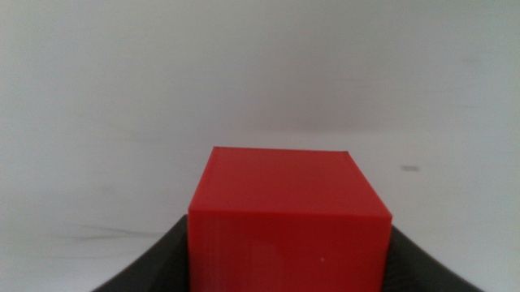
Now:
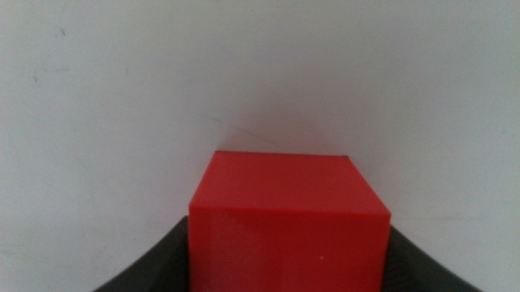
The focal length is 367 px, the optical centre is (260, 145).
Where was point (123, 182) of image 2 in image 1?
[35, 162]
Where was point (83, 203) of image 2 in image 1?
[8, 178]
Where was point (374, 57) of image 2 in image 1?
[205, 69]
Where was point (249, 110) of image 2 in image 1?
[121, 107]
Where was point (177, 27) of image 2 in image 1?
[64, 50]
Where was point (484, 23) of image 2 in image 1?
[277, 43]
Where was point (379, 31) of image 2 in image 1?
[205, 50]
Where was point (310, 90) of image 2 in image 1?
[163, 92]
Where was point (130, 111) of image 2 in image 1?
[36, 110]
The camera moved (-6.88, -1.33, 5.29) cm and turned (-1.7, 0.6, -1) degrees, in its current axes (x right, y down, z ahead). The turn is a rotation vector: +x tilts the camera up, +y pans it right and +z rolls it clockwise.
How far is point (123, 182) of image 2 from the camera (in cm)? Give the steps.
In image 1: (35, 162)
Lens distortion: small
Without the rotation = (35, 162) rotated by (1.7, -0.6, 1) degrees = (30, 147)
Shift in x = 30 − 123 = -93 px
Pixels from centre = 30 − 260 = -230 px
Depth = (focal length × move right − pixels from centre × move ahead) ÷ shift = (367 × (-6.88) − (-230) × 5.29) ÷ (-93) = (-2524.96 − (-1216.7)) ÷ (-93) = -1308.26 ÷ (-93) = 14.1 cm
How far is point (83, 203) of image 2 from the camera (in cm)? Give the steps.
In image 1: (8, 178)
Lens distortion: small
Without the rotation = (8, 178) rotated by (1.7, -0.6, 1) degrees = (2, 163)
Shift in x = 2 − 83 = -81 px
Pixels from centre = 2 − 260 = -258 px
Depth = (focal length × move right − pixels from centre × move ahead) ÷ shift = (367 × (-6.88) − (-258) × 5.29) ÷ (-81) = (-2524.96 − (-1364.82)) ÷ (-81) = -1160.14 ÷ (-81) = 14.3 cm
